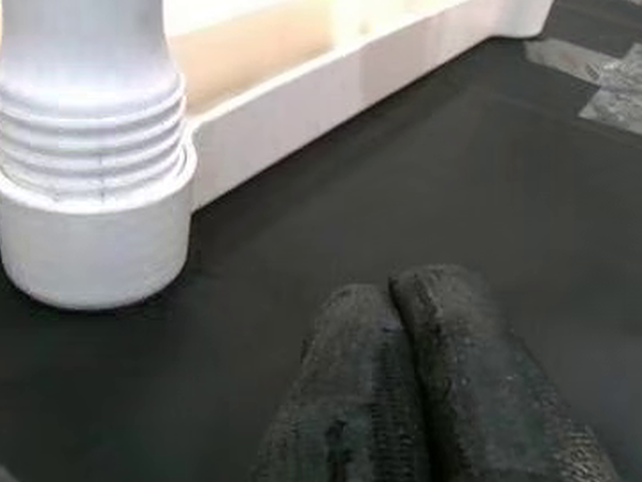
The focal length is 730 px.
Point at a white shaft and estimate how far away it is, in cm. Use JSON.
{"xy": [88, 153], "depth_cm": 17.3}
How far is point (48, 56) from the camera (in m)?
0.17
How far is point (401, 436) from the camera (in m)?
0.06
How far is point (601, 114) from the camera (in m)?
0.39
